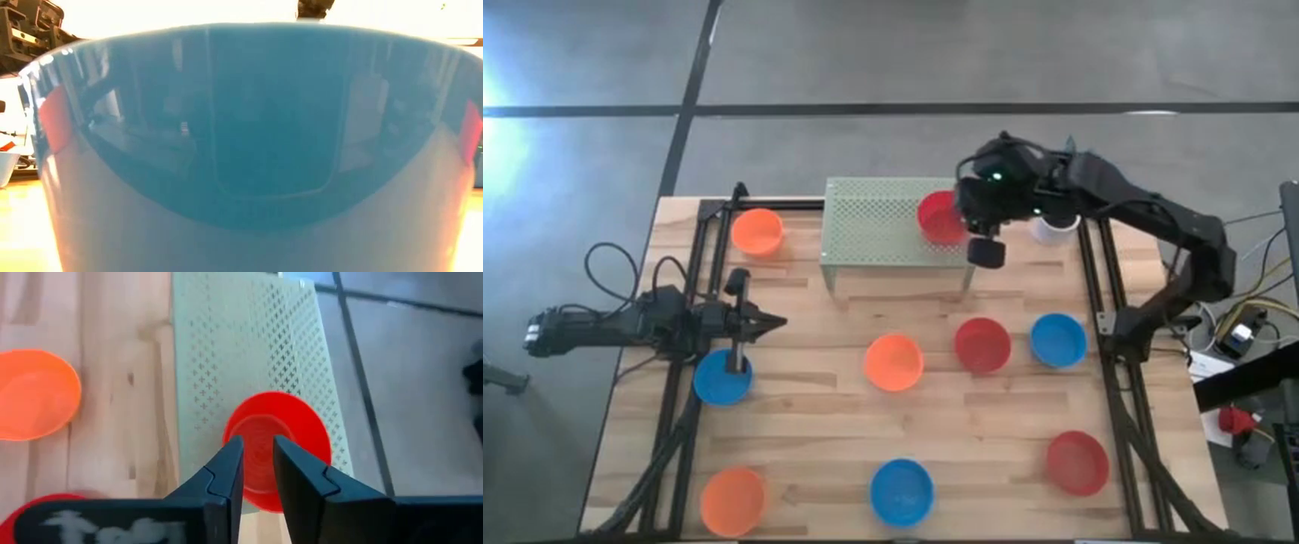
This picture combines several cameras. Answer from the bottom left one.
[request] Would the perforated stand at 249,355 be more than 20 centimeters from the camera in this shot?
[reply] yes
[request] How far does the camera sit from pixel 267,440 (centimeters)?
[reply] Roughly 28.7 centimeters from the viewpoint.
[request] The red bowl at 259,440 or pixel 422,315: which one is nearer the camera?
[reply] The red bowl at 259,440 is the nearer one.
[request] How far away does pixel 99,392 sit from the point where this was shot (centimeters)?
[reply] Depth: 37.4 centimeters.
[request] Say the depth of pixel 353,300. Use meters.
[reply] It's roughly 1.992 meters from the lens.
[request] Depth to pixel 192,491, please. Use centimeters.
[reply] Close to 6.1 centimeters.
